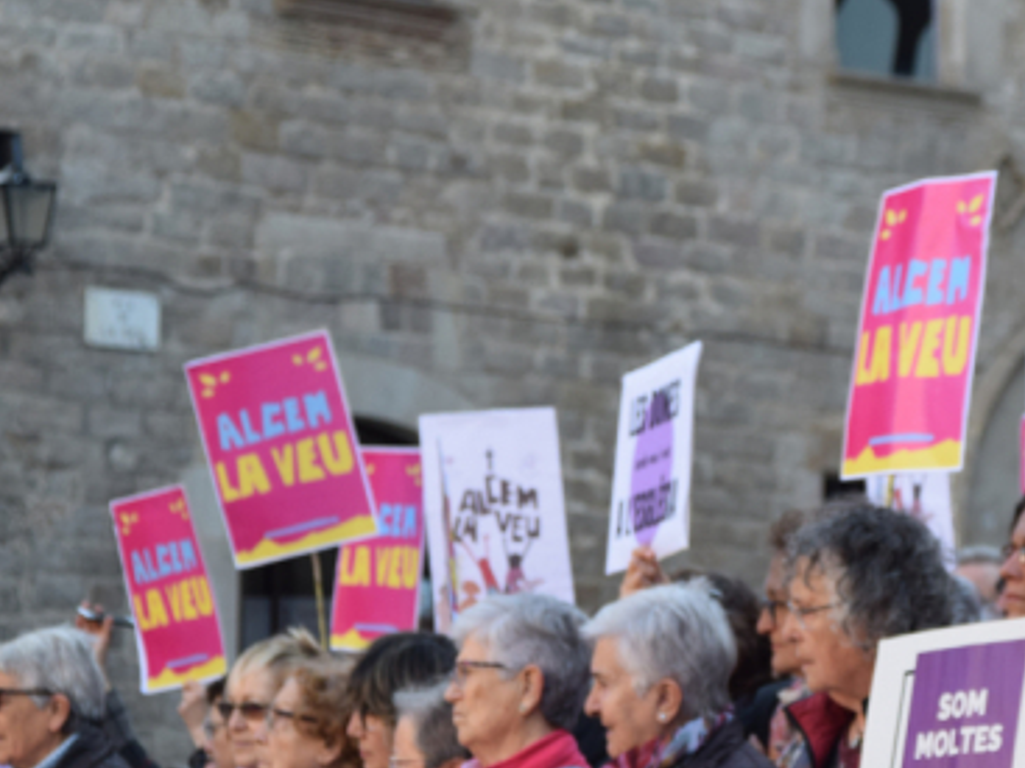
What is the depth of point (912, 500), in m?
7.54
